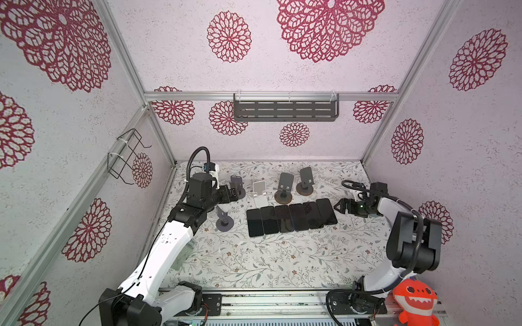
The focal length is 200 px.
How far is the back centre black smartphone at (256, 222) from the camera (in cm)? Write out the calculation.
Real size ≈ 14.9 cm
Edge pixels: (256, 207), (256, 237)
Size in the image = 237 - 207 = 30 px
Depth = focal length × real size / size in the image = 200 × 14.9 / 30 = 99.3 cm
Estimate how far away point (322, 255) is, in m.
0.88
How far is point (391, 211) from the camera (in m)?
0.61
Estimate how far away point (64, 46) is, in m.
0.58
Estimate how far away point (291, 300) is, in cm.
78.5
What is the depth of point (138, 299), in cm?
38.9
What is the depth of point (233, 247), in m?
0.90
